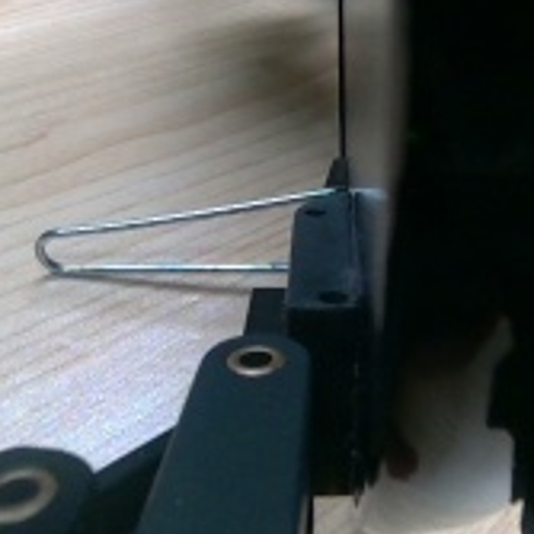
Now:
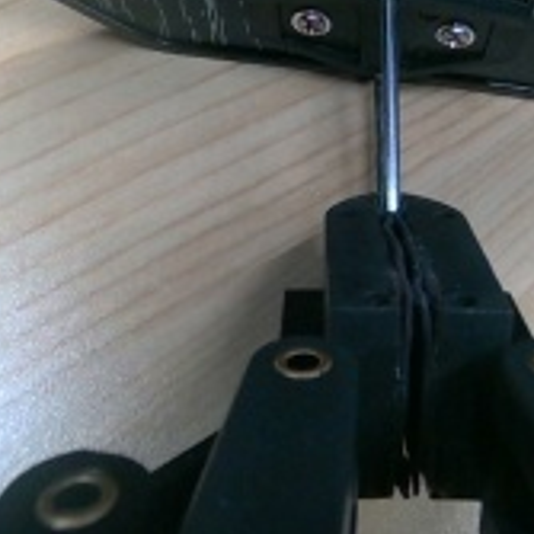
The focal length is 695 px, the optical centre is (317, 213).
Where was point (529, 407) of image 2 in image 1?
on the gripper
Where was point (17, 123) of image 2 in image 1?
out of view
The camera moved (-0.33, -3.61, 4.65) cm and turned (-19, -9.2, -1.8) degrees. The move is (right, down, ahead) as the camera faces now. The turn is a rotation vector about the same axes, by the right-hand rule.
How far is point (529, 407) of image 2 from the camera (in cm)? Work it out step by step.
In image 1: it moves with the camera, so can't triangulate
Depth ≈ 6.5 cm
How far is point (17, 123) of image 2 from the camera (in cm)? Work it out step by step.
In image 1: out of view, so can't triangulate
Depth ≈ 12.6 cm
